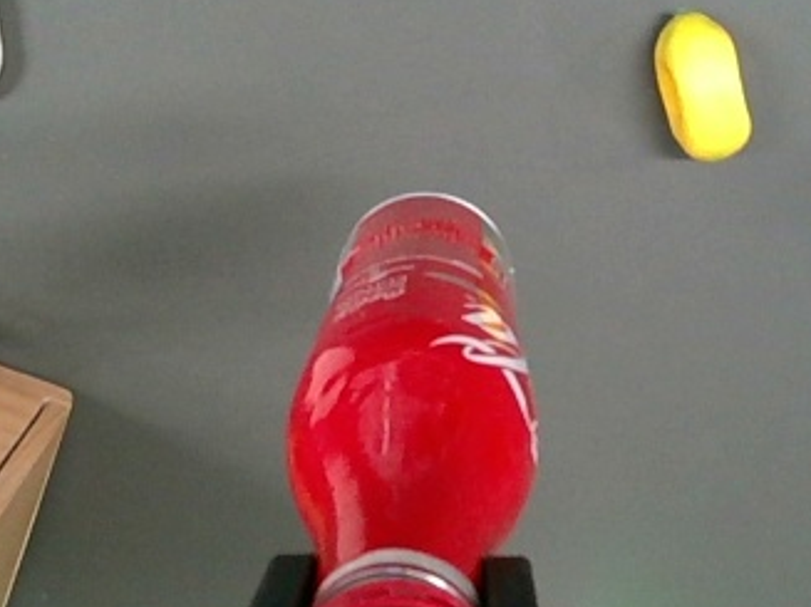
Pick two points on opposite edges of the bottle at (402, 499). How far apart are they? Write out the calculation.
Real span ≈ 4.0 cm
Edges: (296, 499), (524, 499)
Span in pixels = 524 − 296 = 228 px
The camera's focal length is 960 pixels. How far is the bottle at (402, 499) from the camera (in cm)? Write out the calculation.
Distance = focal length × real span ÷ span in pixels = 960 × 4.0 ÷ 228 = 16.8 cm
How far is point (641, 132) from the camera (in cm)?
57.3
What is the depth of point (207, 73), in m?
0.552
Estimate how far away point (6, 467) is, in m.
0.560
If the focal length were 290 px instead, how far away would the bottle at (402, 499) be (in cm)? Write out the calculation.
Distance = focal length × real span ÷ span in pixels = 290 × 4.0 ÷ 228 = 5.1 cm
